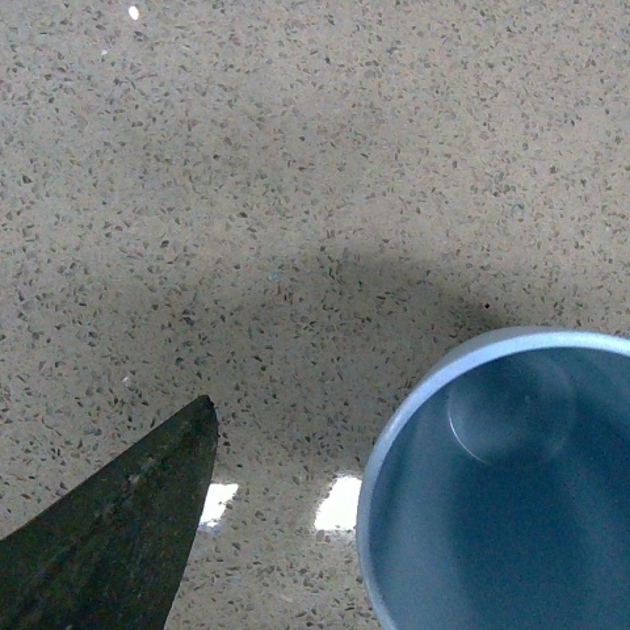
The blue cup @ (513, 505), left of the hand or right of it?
right
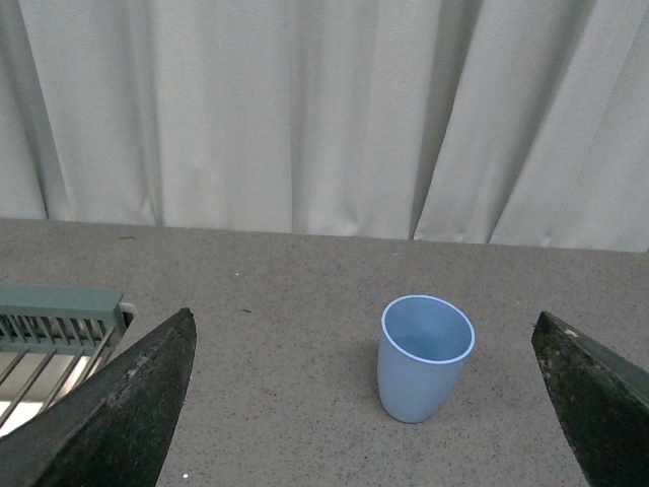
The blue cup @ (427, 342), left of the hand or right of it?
right
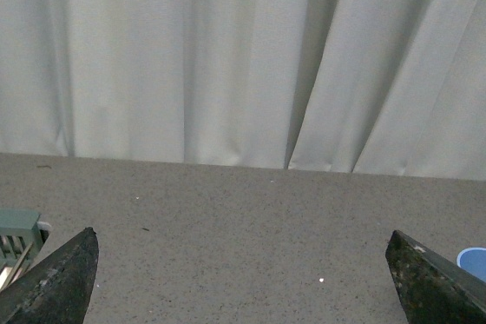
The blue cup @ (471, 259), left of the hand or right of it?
right
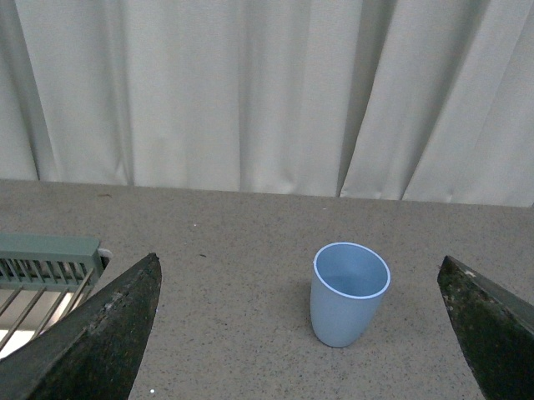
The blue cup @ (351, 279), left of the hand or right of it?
right
